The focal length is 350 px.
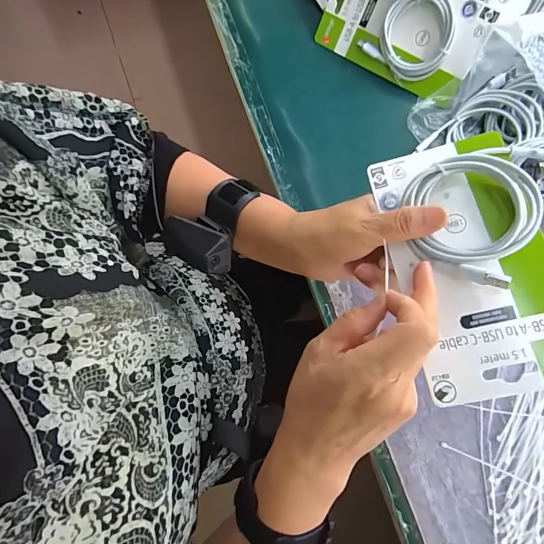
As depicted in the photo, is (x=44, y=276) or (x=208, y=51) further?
(x=208, y=51)

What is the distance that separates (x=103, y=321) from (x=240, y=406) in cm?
23.8

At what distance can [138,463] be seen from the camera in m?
0.234

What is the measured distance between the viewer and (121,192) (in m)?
0.319

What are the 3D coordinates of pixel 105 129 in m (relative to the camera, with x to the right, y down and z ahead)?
(-0.149, -0.130, 0.332)

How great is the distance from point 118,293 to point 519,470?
1.267ft

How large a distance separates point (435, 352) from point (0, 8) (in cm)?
202.5

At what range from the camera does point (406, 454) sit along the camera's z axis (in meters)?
0.334

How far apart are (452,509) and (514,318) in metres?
0.223

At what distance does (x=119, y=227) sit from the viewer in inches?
13.02

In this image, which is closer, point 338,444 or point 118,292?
point 338,444

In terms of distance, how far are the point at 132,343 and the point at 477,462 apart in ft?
1.088

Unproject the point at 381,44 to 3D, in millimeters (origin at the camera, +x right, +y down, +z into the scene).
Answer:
(128, -262, 388)

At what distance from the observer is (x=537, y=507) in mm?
311

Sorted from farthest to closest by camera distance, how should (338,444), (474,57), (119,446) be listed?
1. (474,57)
2. (119,446)
3. (338,444)

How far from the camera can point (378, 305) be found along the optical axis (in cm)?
21.7

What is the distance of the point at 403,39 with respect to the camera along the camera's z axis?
1.254 feet

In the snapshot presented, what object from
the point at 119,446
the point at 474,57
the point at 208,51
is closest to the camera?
the point at 119,446

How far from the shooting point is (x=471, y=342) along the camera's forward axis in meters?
0.221

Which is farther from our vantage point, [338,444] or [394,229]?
[394,229]

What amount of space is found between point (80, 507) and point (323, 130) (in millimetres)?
391

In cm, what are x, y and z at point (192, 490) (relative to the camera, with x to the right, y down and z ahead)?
(-5.5, 15.6, 26.1)

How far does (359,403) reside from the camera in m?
0.193
